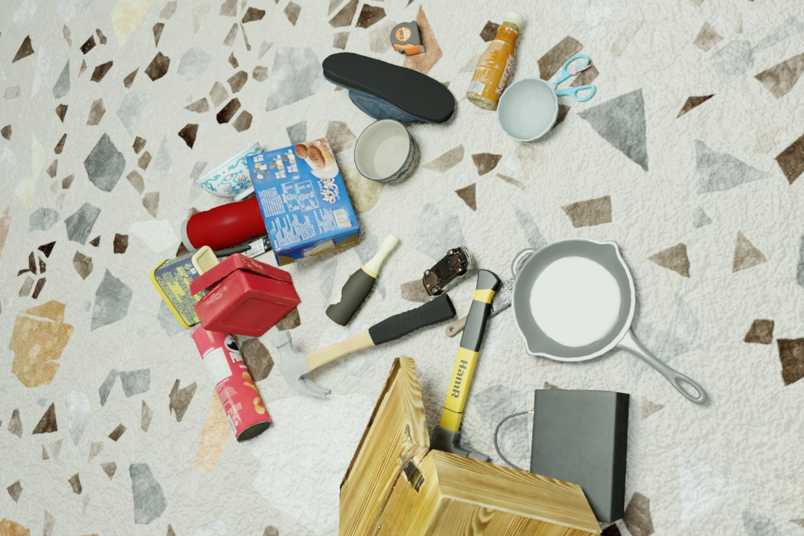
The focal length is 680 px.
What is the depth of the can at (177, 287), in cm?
131.7
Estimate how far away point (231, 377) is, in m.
1.240
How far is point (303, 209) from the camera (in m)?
1.210
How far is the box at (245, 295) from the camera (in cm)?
124.4
